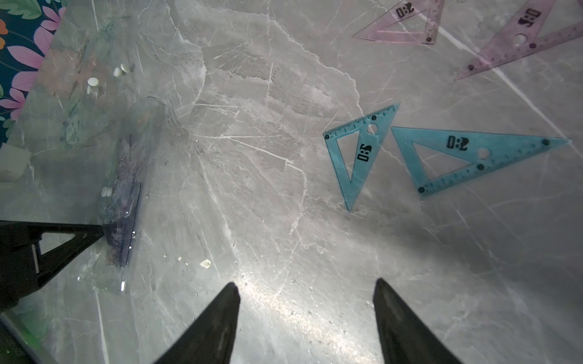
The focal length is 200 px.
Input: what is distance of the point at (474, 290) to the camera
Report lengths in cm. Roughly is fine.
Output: 16 cm
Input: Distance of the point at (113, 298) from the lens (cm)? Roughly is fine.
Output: 25 cm
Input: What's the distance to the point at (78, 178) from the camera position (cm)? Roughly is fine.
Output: 31 cm
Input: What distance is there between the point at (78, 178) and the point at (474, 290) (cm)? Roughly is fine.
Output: 50 cm
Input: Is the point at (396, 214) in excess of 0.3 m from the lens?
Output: nope
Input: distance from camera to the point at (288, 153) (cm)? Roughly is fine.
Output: 22 cm
